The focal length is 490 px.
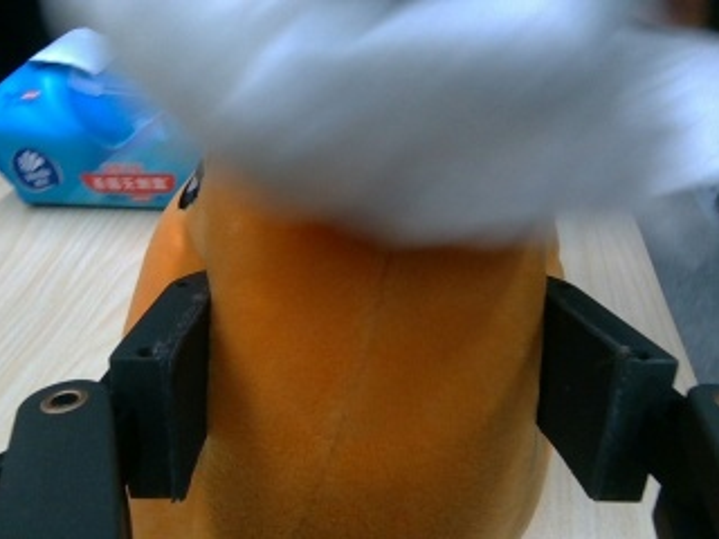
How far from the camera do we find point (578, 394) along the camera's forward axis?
0.263 ft

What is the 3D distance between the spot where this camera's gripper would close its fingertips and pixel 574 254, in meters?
0.17

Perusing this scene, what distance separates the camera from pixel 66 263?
266 mm

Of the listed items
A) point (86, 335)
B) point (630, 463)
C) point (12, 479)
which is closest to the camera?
point (12, 479)

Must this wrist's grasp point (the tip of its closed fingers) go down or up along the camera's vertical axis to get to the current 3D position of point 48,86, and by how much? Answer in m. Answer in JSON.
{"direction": "up", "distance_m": 0.117}

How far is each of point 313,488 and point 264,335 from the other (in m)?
0.03

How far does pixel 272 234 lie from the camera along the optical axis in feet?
0.26

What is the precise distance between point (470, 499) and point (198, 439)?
1.80 inches

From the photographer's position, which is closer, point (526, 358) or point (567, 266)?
point (526, 358)

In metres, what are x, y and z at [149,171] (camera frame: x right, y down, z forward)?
(-0.121, -0.056, 0.271)

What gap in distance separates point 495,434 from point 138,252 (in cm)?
24.1

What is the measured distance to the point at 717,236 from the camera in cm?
118.6

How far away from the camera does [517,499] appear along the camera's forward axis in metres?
0.09

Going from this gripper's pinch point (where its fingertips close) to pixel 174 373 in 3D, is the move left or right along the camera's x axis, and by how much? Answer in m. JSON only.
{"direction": "left", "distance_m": 0.027}

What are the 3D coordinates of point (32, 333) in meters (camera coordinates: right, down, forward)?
(-0.162, 0.032, 0.229)

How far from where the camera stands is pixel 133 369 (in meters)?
0.07

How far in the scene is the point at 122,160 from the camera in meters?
0.27

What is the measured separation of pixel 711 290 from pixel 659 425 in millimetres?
1216

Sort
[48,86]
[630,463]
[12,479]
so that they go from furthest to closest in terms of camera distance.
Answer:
[48,86]
[630,463]
[12,479]

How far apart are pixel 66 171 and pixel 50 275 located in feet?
0.21

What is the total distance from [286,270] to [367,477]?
0.116 ft

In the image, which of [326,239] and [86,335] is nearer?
[326,239]

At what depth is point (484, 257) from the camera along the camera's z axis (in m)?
0.08

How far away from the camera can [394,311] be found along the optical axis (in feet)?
0.26

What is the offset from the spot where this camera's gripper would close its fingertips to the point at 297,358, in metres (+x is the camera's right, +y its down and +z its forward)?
(-0.011, 0.007, -0.035)

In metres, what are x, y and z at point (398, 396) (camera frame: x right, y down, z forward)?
(0.006, 0.020, 0.079)

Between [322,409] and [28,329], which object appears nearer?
[322,409]
